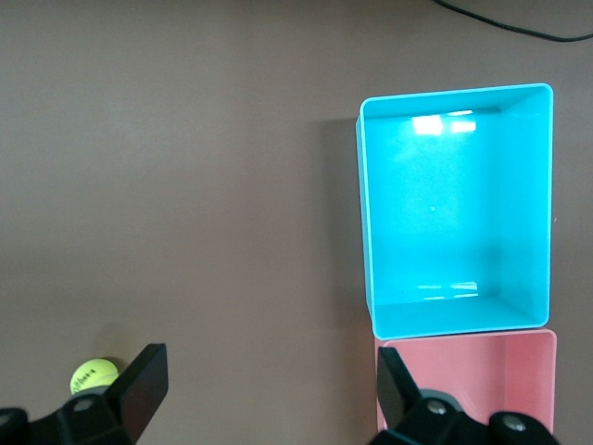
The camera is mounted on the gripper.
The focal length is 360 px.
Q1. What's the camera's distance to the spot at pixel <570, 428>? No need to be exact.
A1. The spot at pixel <570, 428> appears at a camera distance of 61 centimetres.

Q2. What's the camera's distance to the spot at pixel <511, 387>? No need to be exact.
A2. The spot at pixel <511, 387> appears at a camera distance of 59 centimetres.

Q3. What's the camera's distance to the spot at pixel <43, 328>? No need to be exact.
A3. The spot at pixel <43, 328> appears at a camera distance of 59 centimetres.

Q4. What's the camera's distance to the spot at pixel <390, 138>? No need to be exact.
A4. The spot at pixel <390, 138> appears at a camera distance of 55 centimetres.

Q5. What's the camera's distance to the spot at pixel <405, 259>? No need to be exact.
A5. The spot at pixel <405, 259> appears at a camera distance of 57 centimetres.

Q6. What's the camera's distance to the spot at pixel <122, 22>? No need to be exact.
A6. The spot at pixel <122, 22> appears at a camera distance of 52 centimetres.

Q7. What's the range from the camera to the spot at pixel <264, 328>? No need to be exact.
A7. From where the picture was taken, the spot at pixel <264, 328> is about 59 centimetres away.

